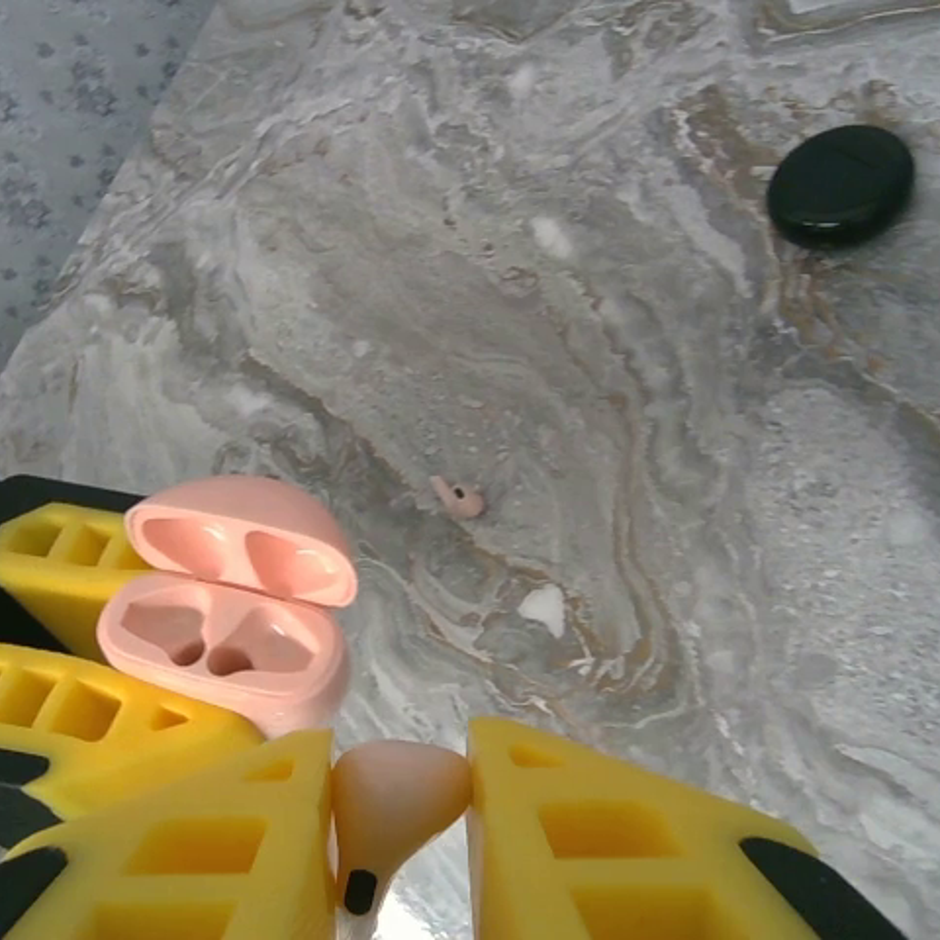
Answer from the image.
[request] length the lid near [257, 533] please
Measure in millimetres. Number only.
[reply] 43
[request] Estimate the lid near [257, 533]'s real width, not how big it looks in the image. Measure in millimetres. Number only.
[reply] 22
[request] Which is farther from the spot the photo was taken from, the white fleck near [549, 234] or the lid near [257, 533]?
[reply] white fleck
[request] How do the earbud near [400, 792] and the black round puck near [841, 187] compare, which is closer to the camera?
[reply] earbud
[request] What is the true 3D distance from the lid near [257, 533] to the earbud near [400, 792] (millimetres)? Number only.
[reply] 69
